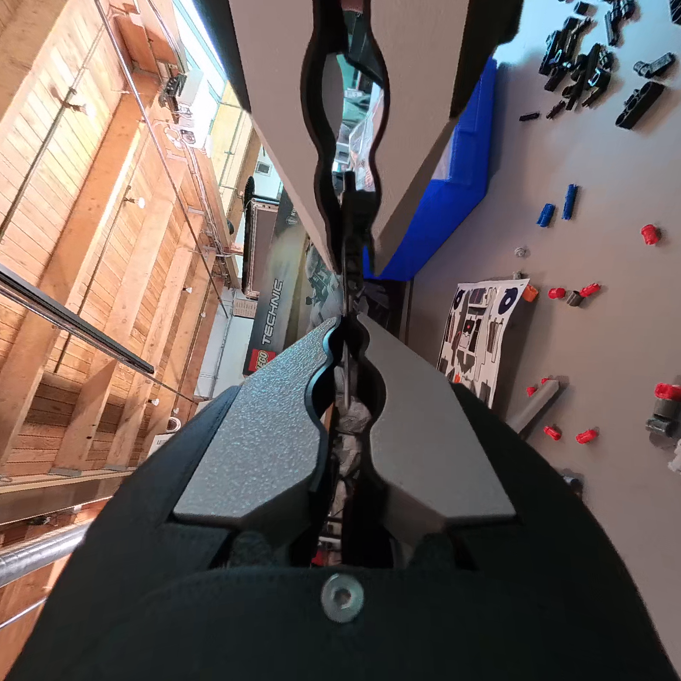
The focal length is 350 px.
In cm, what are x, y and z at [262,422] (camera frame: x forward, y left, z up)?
(8.3, 1.8, -2.0)

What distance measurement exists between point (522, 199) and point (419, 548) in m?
0.341

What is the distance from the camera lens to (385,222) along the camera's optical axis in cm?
12.8

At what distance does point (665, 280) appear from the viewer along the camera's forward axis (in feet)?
0.561

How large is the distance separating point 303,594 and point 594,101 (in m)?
0.340

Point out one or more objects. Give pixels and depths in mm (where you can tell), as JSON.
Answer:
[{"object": "blue bin", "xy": [453, 207], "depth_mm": 415}, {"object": "thin black lego beam", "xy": [353, 248], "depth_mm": 138}, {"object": "grey table", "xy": [634, 569]}, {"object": "sticker sheet", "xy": [477, 338], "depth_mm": 320}]

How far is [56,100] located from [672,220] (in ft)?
14.952

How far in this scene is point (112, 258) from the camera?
4466mm

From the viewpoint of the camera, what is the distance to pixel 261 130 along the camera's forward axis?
119 millimetres

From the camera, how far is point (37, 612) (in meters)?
3.543

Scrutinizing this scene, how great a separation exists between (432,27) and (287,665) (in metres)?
0.134

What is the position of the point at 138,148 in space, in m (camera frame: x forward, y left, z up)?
(4.611, 2.549, 2.415)

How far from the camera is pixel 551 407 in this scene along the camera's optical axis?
22.8 centimetres

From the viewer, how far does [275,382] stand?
9.6cm

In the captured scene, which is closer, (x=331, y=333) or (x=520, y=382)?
(x=331, y=333)

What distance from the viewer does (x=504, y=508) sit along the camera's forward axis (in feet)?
0.206

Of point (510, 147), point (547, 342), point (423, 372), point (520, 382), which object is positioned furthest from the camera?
point (510, 147)
